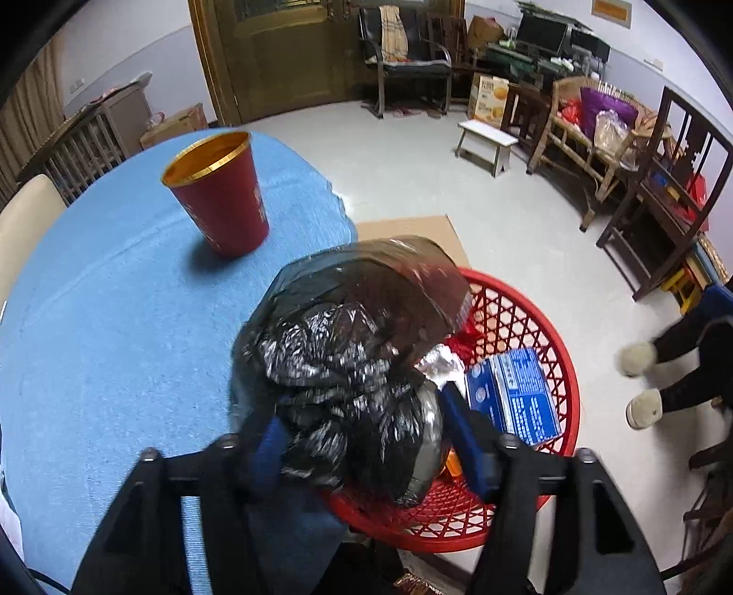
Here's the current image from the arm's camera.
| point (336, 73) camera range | 1.671 m |
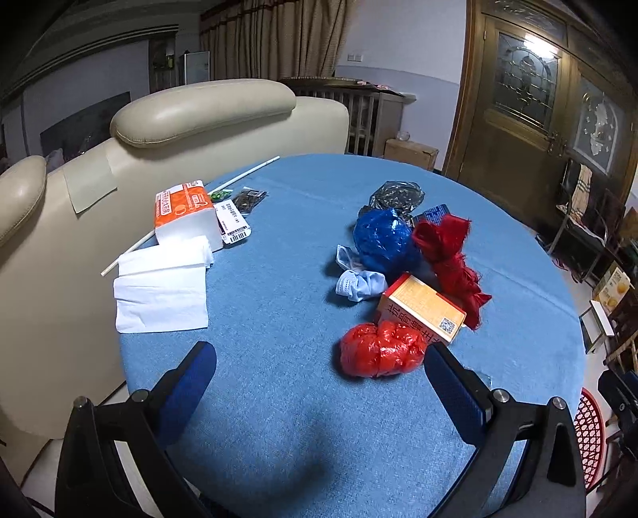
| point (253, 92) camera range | 0.477 m |
